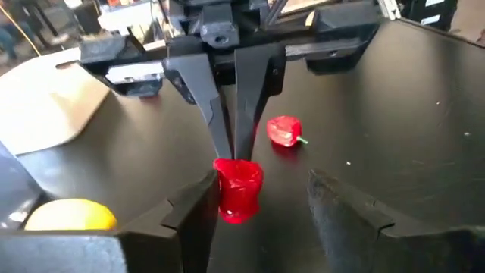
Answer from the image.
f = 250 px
Reading the picture like a line of English text, which of the yellow lemon or the small red pepper at column 283, row 126 would you reach last?
the small red pepper

If a cursor that belongs on the yellow lemon sat on the small red pepper at column 283, row 126 instead, which way would it be off, right or left?
right

